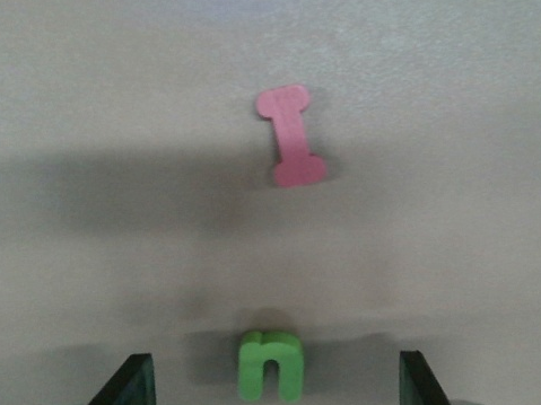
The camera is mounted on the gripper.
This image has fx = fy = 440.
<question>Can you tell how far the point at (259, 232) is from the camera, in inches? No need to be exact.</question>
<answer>6 in</answer>
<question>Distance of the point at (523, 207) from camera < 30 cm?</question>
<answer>yes</answer>
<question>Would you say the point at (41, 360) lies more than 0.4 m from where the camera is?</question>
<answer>no</answer>
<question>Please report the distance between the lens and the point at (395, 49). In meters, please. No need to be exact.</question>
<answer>0.14 m</answer>
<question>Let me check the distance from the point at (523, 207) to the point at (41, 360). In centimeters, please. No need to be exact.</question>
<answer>18 cm</answer>
